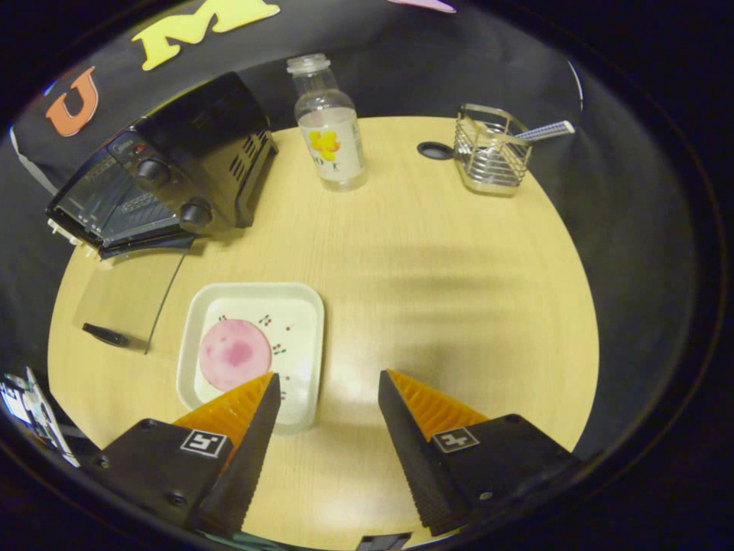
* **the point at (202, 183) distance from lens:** 18 cm
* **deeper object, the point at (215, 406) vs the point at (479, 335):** the point at (479, 335)
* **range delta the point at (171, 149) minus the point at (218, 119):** -6 cm
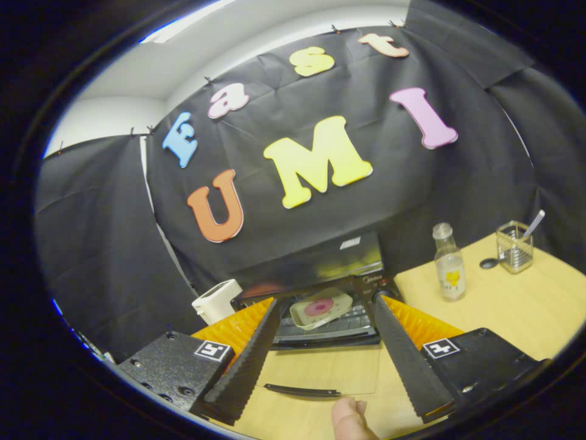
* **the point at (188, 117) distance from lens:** 87 cm
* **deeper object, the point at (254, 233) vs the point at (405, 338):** the point at (254, 233)
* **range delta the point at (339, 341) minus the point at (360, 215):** -32 cm
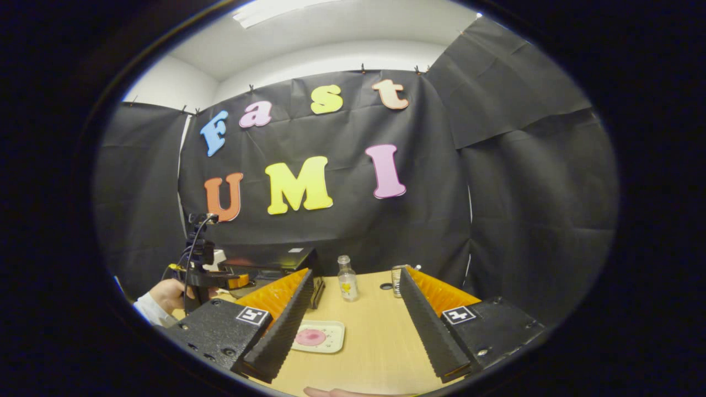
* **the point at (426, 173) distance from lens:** 84 cm
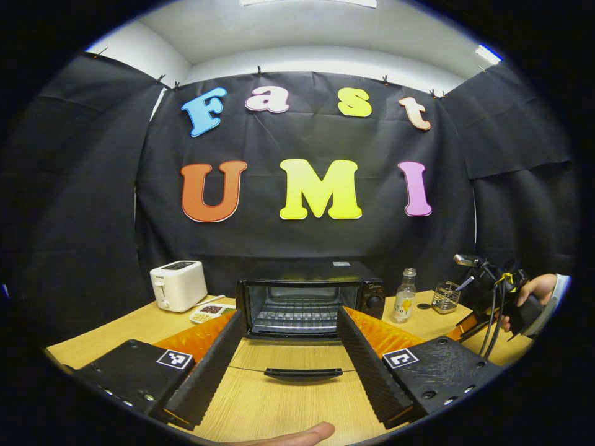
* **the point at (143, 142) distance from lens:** 66 cm
